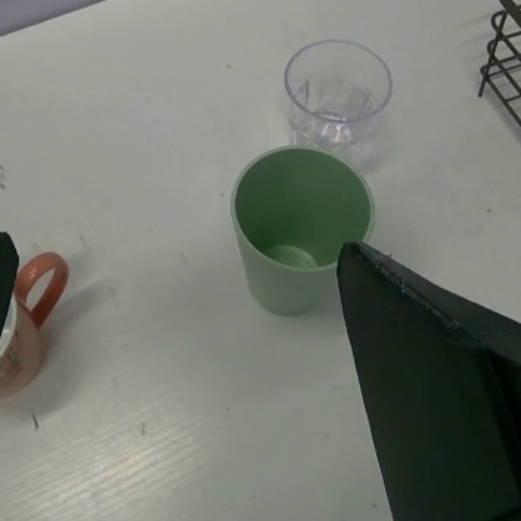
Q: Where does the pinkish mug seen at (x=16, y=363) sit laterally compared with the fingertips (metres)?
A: 0.11 metres left.
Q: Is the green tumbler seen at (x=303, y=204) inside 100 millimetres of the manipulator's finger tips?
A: No.
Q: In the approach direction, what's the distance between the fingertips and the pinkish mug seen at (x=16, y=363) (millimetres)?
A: That'd be 64 millimetres.
